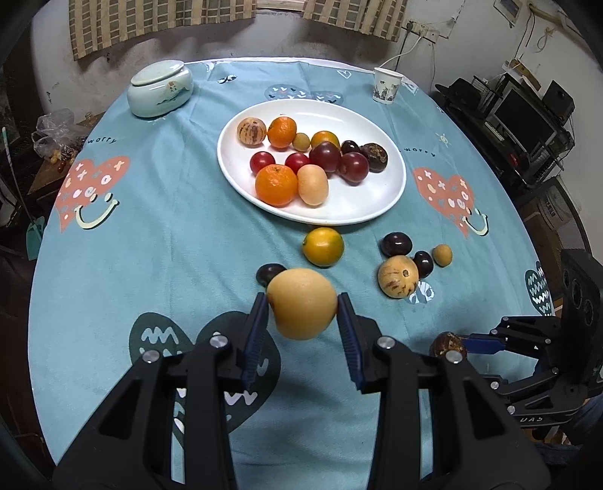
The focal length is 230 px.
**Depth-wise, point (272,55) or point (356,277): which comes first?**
point (356,277)

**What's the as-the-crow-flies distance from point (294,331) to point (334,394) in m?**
0.117

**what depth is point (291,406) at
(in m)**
0.162

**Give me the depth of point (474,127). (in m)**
0.851

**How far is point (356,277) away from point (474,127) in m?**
1.211

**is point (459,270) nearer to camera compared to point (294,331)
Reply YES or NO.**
NO.

